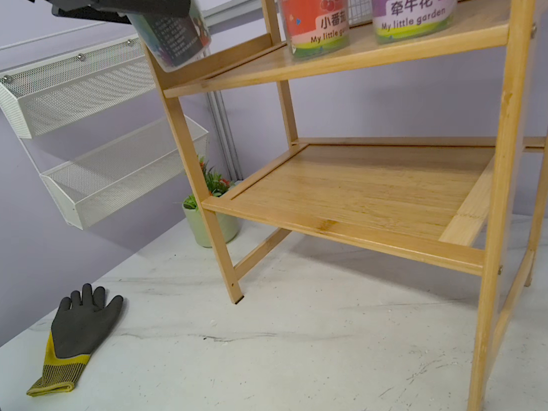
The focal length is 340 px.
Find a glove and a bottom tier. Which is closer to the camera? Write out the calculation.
Glove: at (82, 325), depth ≈ 59.0 cm
Bottom tier: at (401, 200), depth ≈ 34.4 cm
Depths: 34.4 < 59.0
Answer: bottom tier
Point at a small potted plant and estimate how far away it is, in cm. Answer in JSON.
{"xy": [218, 183], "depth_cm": 68.0}
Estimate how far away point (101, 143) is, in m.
0.75
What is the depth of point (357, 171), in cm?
42.4
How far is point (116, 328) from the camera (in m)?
0.59
